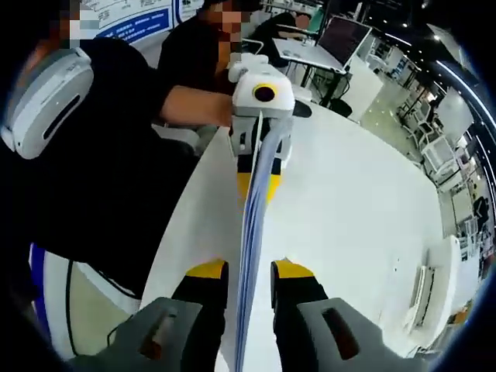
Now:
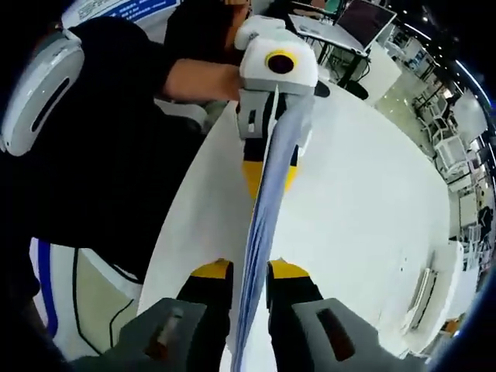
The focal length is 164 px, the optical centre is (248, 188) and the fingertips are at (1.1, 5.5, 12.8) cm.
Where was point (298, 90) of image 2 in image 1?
[278, 114]
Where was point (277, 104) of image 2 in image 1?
[262, 126]
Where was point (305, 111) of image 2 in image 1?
[283, 130]
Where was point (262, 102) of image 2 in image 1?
[250, 126]
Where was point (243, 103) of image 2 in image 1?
[235, 127]
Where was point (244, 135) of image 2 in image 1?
[237, 152]
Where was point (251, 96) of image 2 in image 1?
[241, 121]
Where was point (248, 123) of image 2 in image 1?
[239, 143]
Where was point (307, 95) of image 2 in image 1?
[284, 118]
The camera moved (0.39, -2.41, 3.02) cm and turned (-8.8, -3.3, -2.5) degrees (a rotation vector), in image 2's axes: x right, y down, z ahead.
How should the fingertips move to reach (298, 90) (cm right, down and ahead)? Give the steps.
In image 1: (278, 114)
Lens distortion: too large to triangulate
Estimated depth ~ 13.5 cm
Right of the camera ~ 4.9 cm
Down from the camera ~ -9.7 cm
From the fingertips = (right, down, depth) - fingertips = (4.9, -9.7, 13.5) - (1.1, 5.5, 12.8) = (3.8, -15.2, 0.7) cm
Would the fingertips close on that exact spot? no
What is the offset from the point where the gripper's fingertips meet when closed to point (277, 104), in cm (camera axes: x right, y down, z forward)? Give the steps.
In image 1: (262, 126)
Lens distortion: too large to triangulate
Estimated depth ~ 15.3 cm
Right of the camera ~ 3.0 cm
Down from the camera ~ -8.8 cm
From the fingertips = (right, down, depth) - fingertips = (3.0, -8.8, 15.3) - (1.1, 5.5, 12.8) = (1.9, -14.3, 2.5) cm
Would the fingertips close on that exact spot? no
